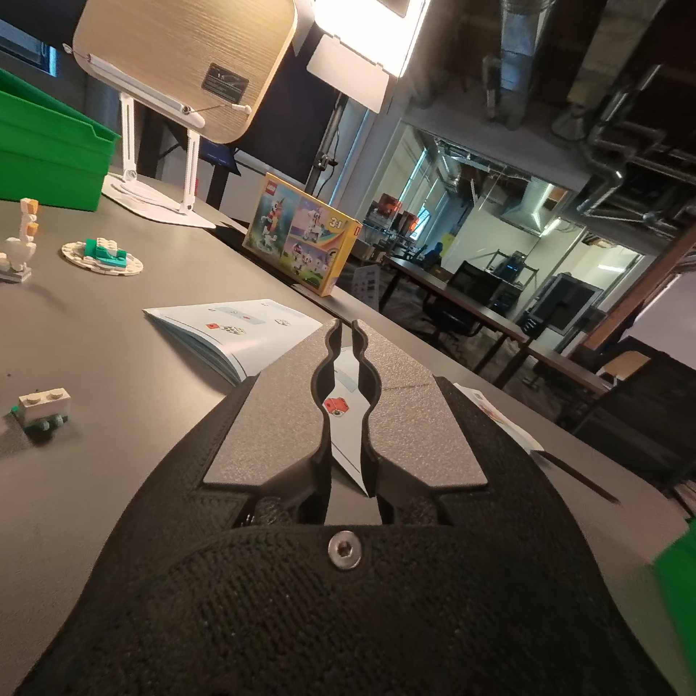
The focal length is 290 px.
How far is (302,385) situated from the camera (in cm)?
9.3

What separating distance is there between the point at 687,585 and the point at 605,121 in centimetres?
447.2

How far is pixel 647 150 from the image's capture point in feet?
11.133

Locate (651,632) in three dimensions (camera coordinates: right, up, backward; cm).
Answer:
(22.1, -20.7, -21.3)

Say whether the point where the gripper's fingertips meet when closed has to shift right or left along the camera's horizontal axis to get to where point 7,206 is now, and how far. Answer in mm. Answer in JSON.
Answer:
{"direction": "left", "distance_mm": 355}

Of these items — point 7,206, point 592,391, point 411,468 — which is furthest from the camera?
point 592,391

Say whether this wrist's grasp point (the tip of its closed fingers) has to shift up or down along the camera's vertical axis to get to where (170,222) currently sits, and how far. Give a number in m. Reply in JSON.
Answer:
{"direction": "up", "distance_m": 0.198}

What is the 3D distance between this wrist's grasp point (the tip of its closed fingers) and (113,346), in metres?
0.179

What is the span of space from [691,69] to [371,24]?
3922 mm

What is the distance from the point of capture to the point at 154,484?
0.065m

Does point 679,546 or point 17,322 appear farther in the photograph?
point 679,546

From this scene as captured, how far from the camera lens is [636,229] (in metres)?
4.456

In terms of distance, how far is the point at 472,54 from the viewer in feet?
11.912

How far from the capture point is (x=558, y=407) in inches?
145.11

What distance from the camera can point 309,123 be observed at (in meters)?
1.836

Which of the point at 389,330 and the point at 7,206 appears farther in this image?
the point at 389,330

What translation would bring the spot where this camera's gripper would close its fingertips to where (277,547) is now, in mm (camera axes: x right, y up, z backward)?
(-12, -48, 103)

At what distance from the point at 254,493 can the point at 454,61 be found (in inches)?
223.21

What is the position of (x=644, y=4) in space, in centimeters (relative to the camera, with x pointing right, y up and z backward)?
(194.8, 226.0, -191.9)

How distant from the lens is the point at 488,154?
13.900 feet

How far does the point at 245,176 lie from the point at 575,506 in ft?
12.924

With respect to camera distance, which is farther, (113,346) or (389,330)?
(389,330)

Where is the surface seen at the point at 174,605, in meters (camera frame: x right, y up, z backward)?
(-0.026, -0.039, -0.044)

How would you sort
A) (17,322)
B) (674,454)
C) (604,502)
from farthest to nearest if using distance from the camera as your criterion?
(674,454) > (604,502) > (17,322)

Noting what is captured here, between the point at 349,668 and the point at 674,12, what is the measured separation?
4211mm

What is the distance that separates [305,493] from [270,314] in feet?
0.985

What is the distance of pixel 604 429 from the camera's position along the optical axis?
1608mm
